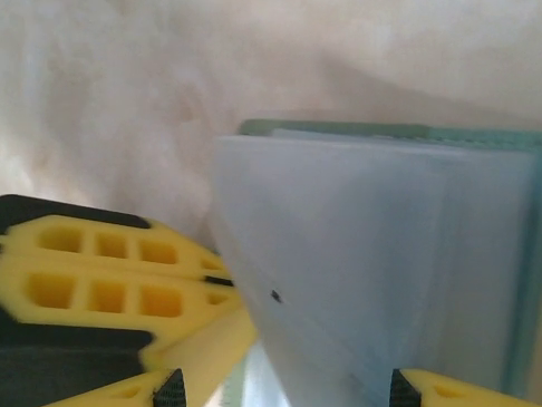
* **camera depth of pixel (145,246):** 0.121 m
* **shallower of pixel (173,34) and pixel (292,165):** pixel (292,165)
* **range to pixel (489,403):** 0.070 m
